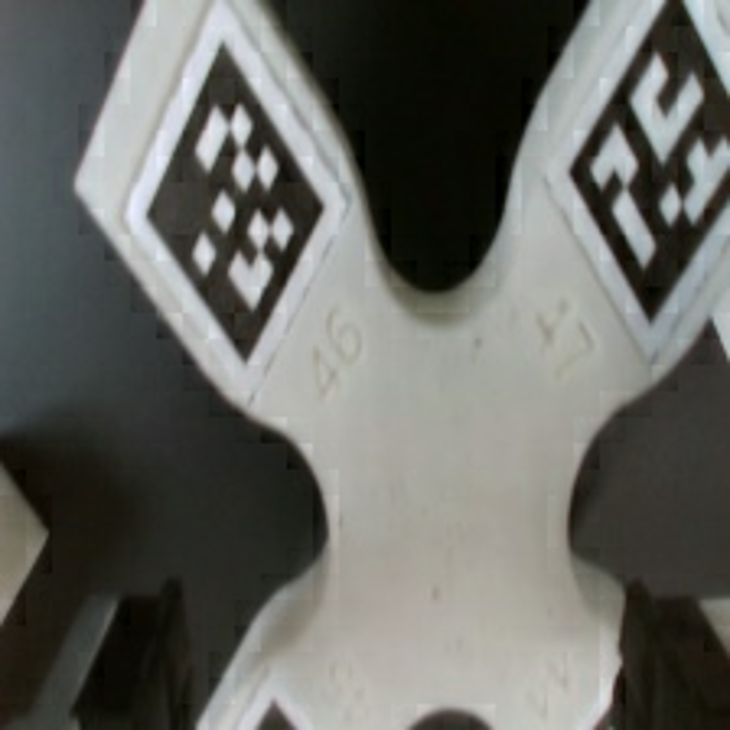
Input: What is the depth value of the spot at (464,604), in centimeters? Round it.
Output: 9 cm
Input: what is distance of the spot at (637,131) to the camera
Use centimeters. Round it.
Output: 8 cm
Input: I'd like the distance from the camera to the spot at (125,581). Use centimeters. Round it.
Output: 13 cm
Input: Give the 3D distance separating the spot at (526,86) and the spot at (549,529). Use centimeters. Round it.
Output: 5 cm
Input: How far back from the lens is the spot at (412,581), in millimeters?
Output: 93 mm
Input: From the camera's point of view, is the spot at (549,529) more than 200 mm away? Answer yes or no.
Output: no
